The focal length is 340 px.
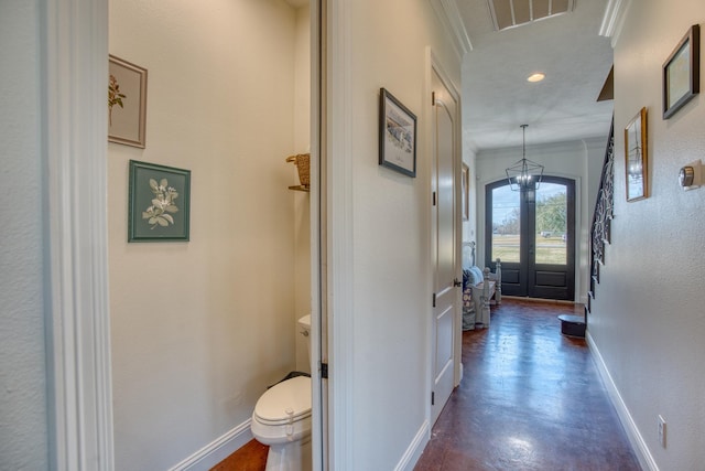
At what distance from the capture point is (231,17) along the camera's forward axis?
1.99 meters

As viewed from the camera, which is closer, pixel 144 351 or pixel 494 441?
pixel 144 351

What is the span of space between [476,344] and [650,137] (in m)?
2.71

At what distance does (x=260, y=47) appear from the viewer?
219 centimetres

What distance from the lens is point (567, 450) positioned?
1991 millimetres

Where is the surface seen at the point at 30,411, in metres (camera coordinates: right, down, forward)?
(-0.42, 0.23, 0.44)

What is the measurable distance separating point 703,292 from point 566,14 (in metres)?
2.21

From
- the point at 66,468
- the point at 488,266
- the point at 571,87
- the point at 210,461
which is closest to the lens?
the point at 66,468

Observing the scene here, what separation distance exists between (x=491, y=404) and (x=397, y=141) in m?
2.09

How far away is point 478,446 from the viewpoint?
204cm

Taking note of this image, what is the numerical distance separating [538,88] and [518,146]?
280cm

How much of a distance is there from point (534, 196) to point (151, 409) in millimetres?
6540

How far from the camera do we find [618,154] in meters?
2.52

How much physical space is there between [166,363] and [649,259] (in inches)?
98.4

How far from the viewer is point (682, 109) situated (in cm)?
137

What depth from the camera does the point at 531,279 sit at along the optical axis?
632 centimetres

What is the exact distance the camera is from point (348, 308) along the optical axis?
1245mm

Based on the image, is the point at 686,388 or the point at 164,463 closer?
the point at 686,388

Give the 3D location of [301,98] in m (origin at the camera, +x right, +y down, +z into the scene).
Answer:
(-0.37, -0.99, 2.47)

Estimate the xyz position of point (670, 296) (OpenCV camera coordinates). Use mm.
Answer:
(1393, 266, 1499)

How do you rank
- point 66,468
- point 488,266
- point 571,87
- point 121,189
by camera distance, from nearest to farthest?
point 66,468, point 121,189, point 571,87, point 488,266

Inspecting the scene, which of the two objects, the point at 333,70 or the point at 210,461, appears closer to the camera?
the point at 333,70

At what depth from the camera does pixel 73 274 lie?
48 cm
